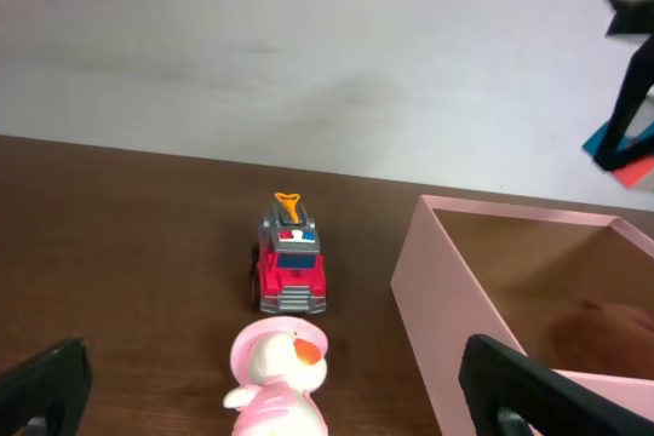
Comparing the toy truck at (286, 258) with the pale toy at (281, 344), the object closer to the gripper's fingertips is the pale toy.
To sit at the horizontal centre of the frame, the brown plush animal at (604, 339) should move left.
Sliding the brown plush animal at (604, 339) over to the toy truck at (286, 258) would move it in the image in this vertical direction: up.
